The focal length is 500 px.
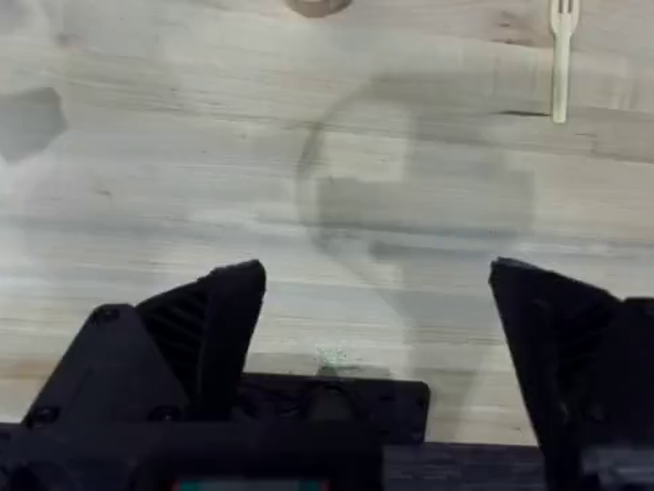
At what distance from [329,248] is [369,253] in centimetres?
3.9

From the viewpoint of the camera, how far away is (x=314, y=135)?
1.471 ft

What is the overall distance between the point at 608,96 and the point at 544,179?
94mm

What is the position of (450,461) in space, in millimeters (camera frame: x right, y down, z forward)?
(133, 233, 531)

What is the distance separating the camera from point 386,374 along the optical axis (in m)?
0.505

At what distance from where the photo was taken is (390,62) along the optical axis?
1.416ft

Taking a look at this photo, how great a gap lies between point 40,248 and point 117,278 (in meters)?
0.072

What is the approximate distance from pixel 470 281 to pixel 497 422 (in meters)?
0.162

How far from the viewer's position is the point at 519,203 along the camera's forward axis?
460mm

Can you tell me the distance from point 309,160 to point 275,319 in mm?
158

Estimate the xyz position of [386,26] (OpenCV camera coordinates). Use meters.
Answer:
(0.051, -0.189, 0.424)

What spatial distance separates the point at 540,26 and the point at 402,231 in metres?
0.219

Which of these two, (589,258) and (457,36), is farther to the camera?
(589,258)

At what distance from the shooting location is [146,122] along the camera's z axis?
449 millimetres

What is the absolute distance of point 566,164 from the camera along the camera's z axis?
450 millimetres

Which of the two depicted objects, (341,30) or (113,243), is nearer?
(341,30)

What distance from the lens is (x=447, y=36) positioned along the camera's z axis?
16.72 inches

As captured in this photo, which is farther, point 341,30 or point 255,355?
point 255,355

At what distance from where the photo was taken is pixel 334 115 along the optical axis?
444 mm

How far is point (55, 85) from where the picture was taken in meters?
0.443

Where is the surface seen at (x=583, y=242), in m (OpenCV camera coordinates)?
(0.252, -0.003, 0.468)
